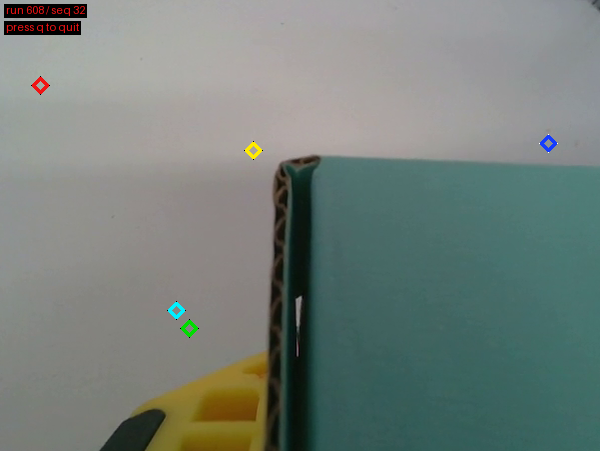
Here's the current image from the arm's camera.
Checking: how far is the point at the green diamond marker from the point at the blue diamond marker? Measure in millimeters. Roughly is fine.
313 millimeters
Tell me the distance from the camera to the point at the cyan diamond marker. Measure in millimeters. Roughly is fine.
159 millimeters
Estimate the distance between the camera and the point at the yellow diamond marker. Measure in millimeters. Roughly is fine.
217 millimeters
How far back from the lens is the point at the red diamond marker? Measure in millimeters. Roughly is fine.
197 millimeters
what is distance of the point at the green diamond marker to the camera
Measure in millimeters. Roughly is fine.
157 millimeters
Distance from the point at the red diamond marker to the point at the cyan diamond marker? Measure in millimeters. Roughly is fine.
140 millimeters
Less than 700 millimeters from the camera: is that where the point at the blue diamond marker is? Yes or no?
Yes
